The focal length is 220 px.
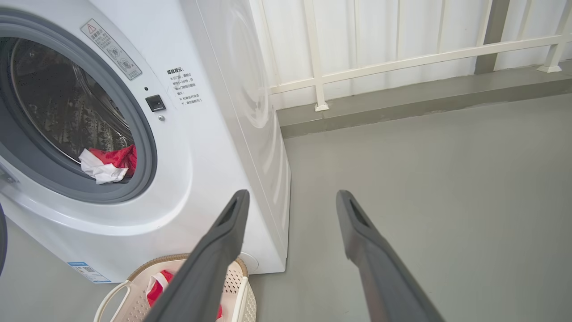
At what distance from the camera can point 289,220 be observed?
0.734 meters

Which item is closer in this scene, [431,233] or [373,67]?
[431,233]

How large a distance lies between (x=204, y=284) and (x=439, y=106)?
1.349m

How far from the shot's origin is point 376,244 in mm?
77

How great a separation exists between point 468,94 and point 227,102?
123.7 cm

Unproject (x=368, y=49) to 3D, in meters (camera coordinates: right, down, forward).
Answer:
(0.433, -0.678, 1.126)

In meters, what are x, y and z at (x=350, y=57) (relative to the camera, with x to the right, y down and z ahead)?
(0.345, -0.650, 1.155)

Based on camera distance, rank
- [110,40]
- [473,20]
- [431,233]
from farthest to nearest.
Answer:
[473,20] > [431,233] > [110,40]

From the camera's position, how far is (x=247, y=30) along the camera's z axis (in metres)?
0.525

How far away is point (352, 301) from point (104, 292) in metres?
0.734

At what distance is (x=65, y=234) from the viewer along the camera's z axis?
50.4cm

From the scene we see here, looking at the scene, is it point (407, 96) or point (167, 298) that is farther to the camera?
point (407, 96)

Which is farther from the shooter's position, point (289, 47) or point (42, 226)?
point (289, 47)

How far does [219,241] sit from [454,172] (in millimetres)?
899

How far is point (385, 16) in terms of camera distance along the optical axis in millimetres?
1027

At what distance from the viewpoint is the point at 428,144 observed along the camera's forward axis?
0.904 metres

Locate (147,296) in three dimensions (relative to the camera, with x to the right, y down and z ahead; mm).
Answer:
(-329, 279, 514)

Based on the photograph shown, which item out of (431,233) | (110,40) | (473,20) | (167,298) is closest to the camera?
(167,298)

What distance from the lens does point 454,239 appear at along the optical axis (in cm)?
55.6

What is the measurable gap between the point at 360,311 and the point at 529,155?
2.685 ft

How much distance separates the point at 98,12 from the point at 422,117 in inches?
49.36

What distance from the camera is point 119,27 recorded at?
0.824 ft

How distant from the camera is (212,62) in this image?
303mm
